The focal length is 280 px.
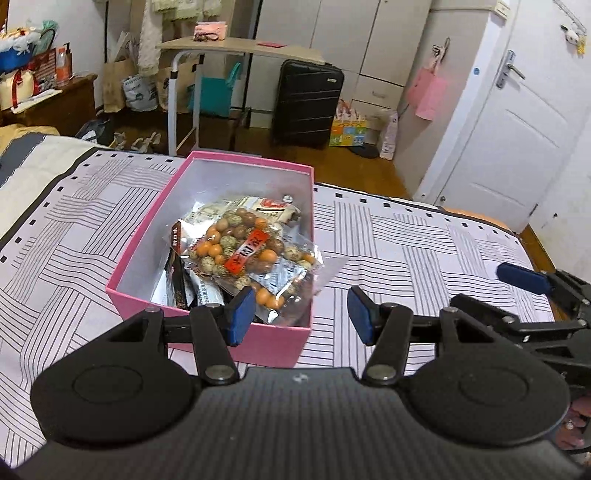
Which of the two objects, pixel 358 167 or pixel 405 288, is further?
pixel 358 167

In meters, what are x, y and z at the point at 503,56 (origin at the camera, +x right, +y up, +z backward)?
(0.990, 0.842, -0.852)

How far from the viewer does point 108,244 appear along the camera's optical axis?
35.6cm

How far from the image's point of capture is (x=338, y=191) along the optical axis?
60.1 centimetres

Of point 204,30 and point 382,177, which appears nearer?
point 204,30

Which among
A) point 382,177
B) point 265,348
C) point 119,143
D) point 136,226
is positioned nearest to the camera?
point 265,348

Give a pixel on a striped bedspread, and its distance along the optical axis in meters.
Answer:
(406,240), 0.513 meters

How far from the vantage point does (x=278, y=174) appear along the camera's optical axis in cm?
44.3

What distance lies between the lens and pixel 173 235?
1.040 ft

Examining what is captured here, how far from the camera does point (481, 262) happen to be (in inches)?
19.90

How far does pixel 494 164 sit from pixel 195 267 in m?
1.61

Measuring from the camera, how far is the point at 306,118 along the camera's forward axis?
152.8 centimetres

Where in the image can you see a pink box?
(236, 345)

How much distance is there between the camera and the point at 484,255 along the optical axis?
52.3cm

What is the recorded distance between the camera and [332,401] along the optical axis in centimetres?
5.1

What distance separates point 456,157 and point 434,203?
1.023 feet

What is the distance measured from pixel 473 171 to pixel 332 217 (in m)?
1.25

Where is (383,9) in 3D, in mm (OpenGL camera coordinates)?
(517, 1350, -1233)

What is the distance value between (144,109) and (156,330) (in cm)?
169.4
